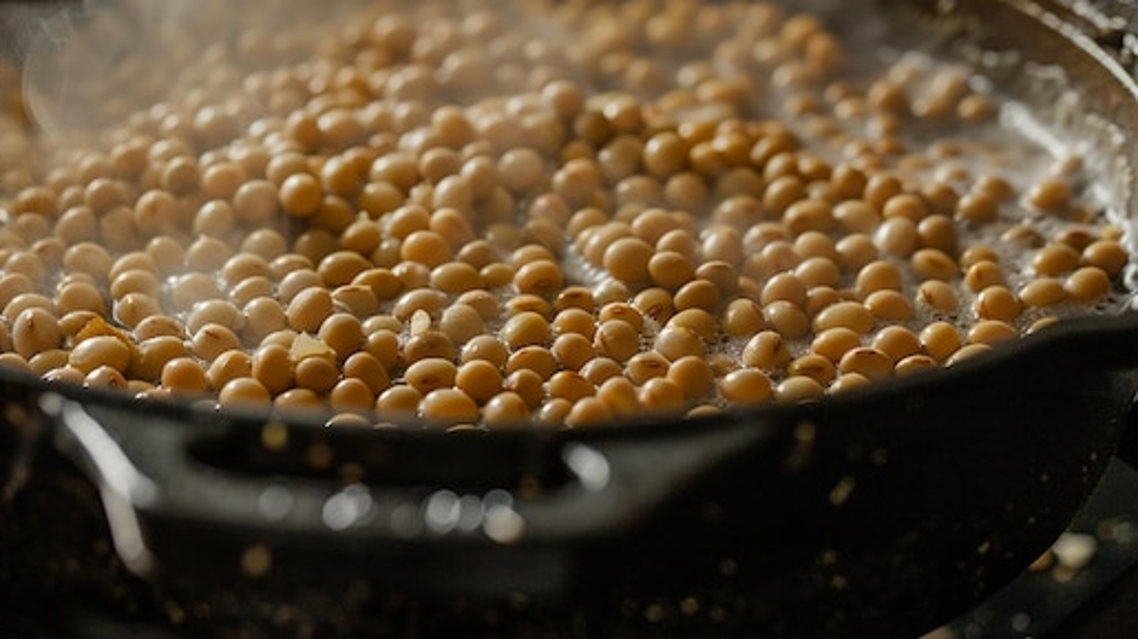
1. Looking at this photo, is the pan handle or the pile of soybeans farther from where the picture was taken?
pile of soybeans
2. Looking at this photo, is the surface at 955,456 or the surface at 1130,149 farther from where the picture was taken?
surface at 1130,149
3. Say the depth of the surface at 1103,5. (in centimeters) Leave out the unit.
51.8
